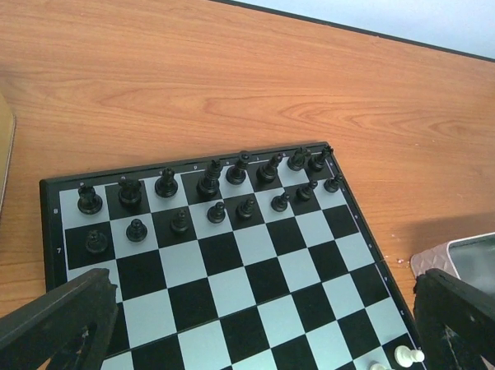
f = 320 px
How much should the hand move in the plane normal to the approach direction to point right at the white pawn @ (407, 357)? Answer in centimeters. 11.8 centimeters right, 17.6 centimeters down
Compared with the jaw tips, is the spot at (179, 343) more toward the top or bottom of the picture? bottom
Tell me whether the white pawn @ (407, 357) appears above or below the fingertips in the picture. below
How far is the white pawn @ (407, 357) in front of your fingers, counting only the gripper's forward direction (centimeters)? 10.5 centimeters
